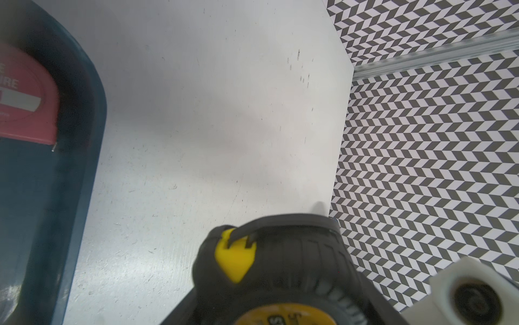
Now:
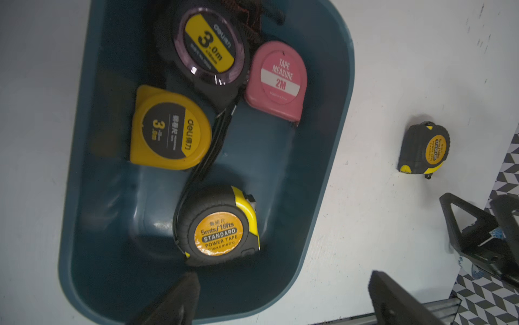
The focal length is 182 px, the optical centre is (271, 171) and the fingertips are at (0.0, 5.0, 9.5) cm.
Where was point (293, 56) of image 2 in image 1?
[15, 57]
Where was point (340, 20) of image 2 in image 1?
[54, 24]
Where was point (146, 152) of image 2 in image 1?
out of view
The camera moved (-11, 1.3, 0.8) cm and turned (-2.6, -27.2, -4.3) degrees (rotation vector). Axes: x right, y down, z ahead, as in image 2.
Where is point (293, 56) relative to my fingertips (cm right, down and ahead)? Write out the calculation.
Same point in image 1: (15, 57)
Lens distortion: small
Without the rotation = (15, 57) rotated by (2.6, 27.2, 4.3) degrees = (179, 77)
Disparity in x = 179 - 293 = -114 px
Pixels from centre = 179 - 271 = -92 px
Depth = (focal length · move right - pixels from centre · move ahead) / disparity = (182 · (-11) - (-92) · 0.8) / (-114) = (-2002 - (-73.6)) / (-114) = -1928.4 / (-114) = 16.9 cm
Right of the camera ≈ 2.0 cm
Down from the camera ≈ -10.0 cm
Offset = (right, down, depth) - fingertips = (2.0, -10.0, 16.9) - (0.0, 5.0, 9.5) = (2.0, -15.0, 7.4) cm
Is that point where the fingertips would close? no
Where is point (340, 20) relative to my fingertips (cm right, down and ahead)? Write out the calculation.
Same point in image 1: (54, 24)
Lens distortion: small
Without the rotation = (54, 24) rotated by (2.6, 27.2, 4.3) degrees = (199, 49)
Disparity in x = 199 - 340 = -141 px
Pixels from centre = 199 - 271 = -72 px
Depth = (focal length · move right - pixels from centre · move ahead) / disparity = (182 · (-11) - (-72) · 0.8) / (-141) = (-2002 - (-57.6)) / (-141) = -1944.4 / (-141) = 13.8 cm
Right of the camera ≈ 5.2 cm
Down from the camera ≈ -10.8 cm
Offset = (right, down, depth) - fingertips = (5.2, -10.8, 13.8) - (0.0, 5.0, 9.5) = (5.2, -15.8, 4.3) cm
Is that point where the fingertips would close? no
